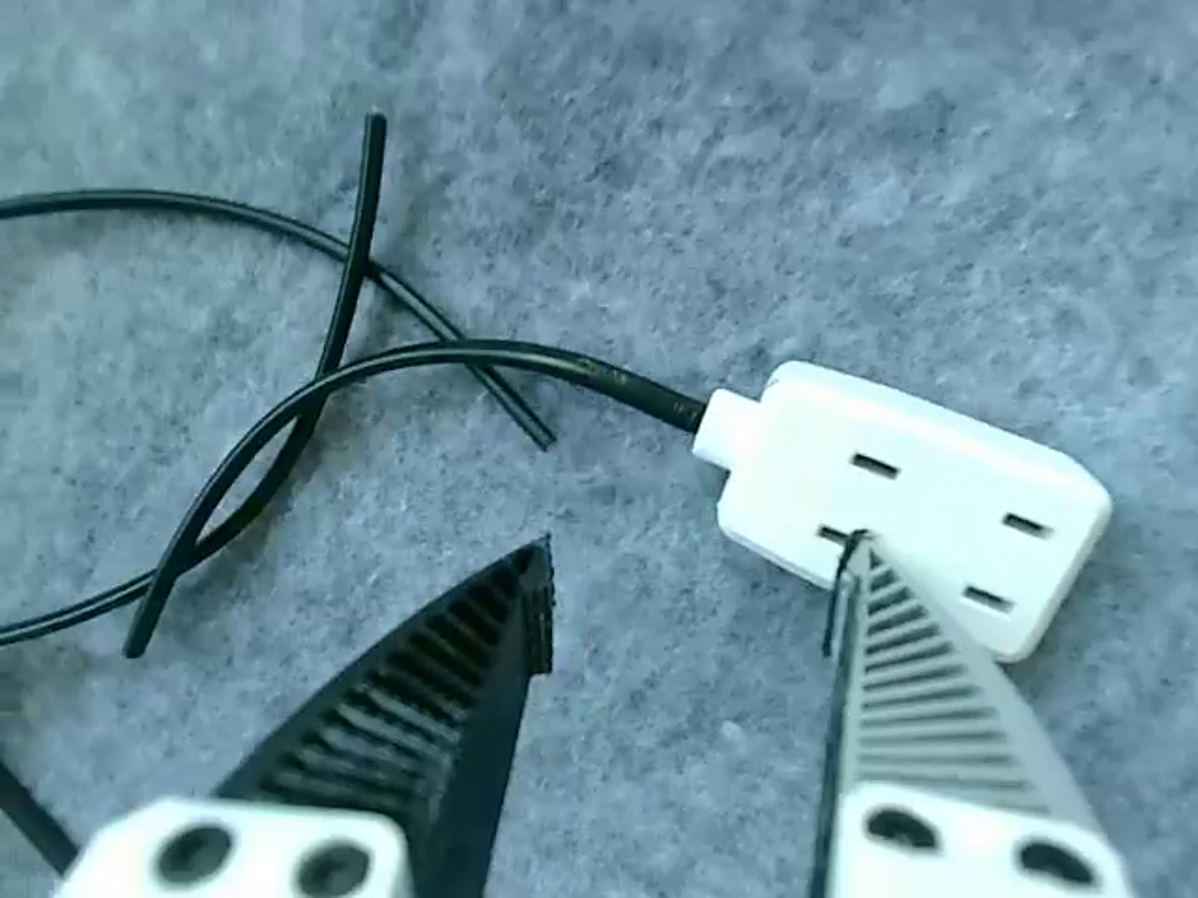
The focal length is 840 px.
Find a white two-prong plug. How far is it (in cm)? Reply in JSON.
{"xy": [993, 519], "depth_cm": 12.0}
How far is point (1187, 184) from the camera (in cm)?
12.0
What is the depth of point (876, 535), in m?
0.125
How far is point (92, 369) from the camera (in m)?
0.154
